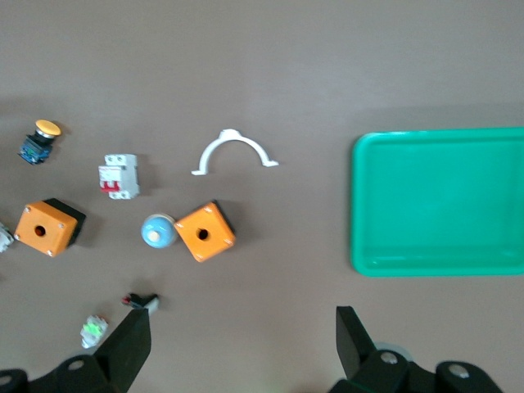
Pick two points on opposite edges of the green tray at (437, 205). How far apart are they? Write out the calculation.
Real size ≈ 26.2 cm
Edge pixels: (436, 131), (438, 275)
Apparent size = √((438 − 436)² + (275 − 131)²) = 144 px
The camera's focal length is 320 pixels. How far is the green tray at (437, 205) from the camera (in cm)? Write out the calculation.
Depth = focal length × real size / apparent size = 320 × 26.2 / 144 = 58.2 cm
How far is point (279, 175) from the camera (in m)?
0.59
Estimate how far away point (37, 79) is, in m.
0.57
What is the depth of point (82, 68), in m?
0.56
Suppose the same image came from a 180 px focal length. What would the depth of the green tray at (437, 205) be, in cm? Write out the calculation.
Depth = focal length × real size / apparent size = 180 × 26.2 / 144 = 32.8 cm
